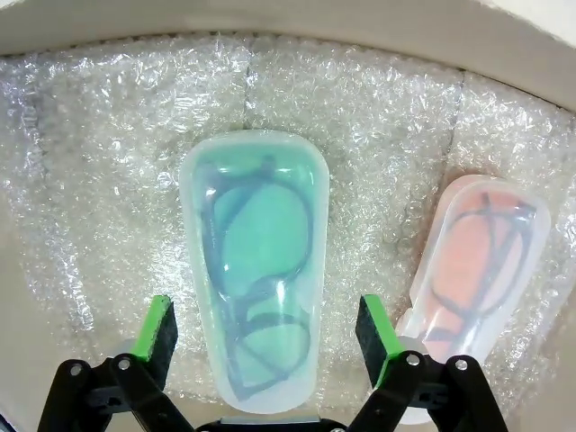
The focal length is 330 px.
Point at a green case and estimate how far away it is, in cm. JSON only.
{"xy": [256, 270], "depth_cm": 13.9}
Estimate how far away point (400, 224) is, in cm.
14.9
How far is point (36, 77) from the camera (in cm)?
11.1
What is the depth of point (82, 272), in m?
0.17
